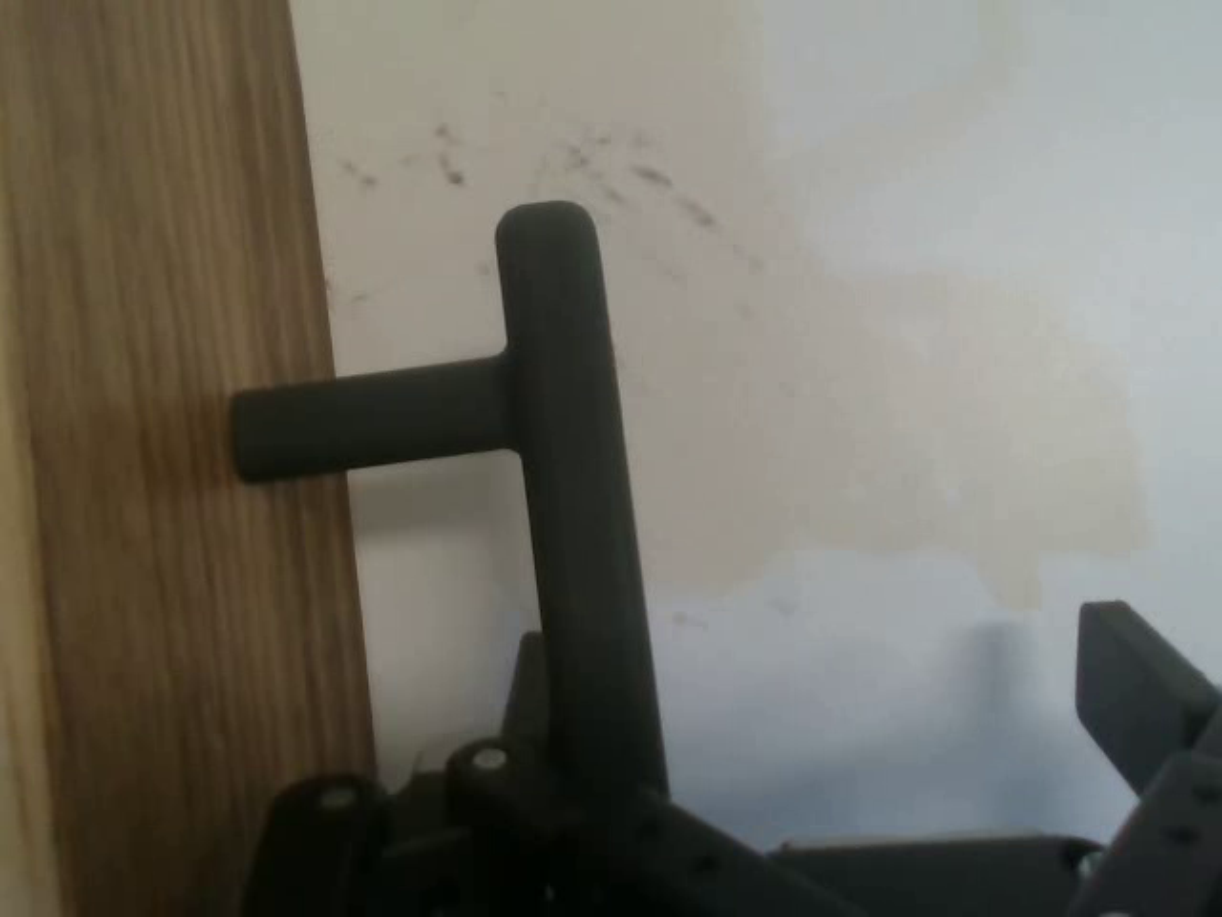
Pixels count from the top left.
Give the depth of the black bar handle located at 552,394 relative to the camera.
15.3 centimeters
